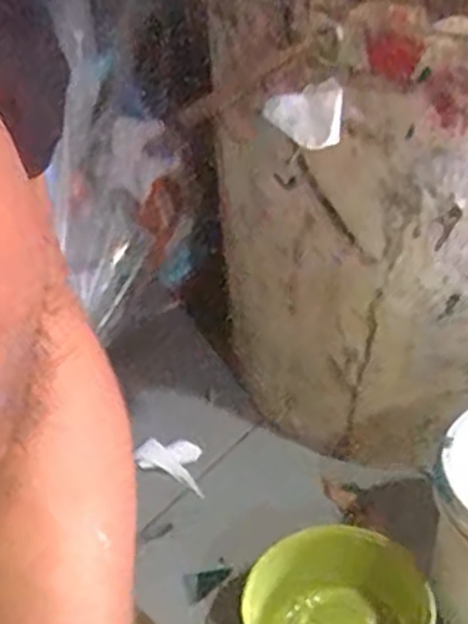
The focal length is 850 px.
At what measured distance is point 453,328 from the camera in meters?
0.545

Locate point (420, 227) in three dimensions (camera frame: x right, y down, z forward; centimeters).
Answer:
(10.8, -4.8, 49.1)

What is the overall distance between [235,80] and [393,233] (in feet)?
0.417

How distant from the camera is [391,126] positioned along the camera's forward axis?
0.449 metres

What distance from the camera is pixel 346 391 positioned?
1.955ft

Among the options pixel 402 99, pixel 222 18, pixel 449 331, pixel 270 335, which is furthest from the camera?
pixel 270 335

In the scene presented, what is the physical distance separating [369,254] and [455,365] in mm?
117

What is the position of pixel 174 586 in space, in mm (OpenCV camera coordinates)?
(-41, 187, 569)

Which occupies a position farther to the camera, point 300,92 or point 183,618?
point 183,618

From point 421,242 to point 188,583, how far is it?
0.910 feet

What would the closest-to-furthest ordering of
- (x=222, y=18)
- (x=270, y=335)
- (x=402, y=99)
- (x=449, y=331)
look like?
(x=402, y=99), (x=222, y=18), (x=449, y=331), (x=270, y=335)

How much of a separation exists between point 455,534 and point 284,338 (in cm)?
20.3

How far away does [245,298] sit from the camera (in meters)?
0.625

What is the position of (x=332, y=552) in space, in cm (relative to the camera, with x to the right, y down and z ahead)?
(6.2, 15.1, 51.8)

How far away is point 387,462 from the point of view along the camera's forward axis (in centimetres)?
63.3

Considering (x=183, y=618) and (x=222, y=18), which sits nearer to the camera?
(x=222, y=18)

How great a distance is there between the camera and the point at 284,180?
518 mm

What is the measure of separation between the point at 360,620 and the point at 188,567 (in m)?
0.125

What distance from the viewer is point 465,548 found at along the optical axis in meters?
0.462

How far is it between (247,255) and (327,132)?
0.183 meters

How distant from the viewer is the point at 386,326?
545 millimetres

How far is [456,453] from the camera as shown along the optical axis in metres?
0.488

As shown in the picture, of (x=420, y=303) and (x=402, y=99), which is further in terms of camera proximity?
(x=420, y=303)
